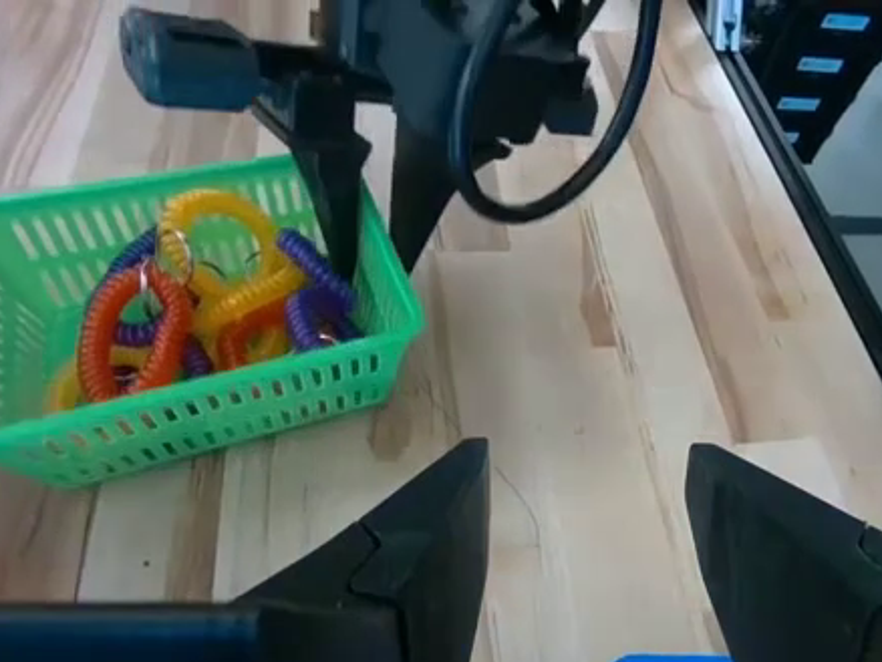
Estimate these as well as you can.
Which side of the frame, left or right, holds the green basket at (x=27, y=248)? left
A person stands in front of the camera, facing it. Which of their hands, right or left, is farther from the green basket at (x=27, y=248)? left
In the camera image, which side of the orange coil at (x=119, y=288), right or left, is the one nearer the gripper? right
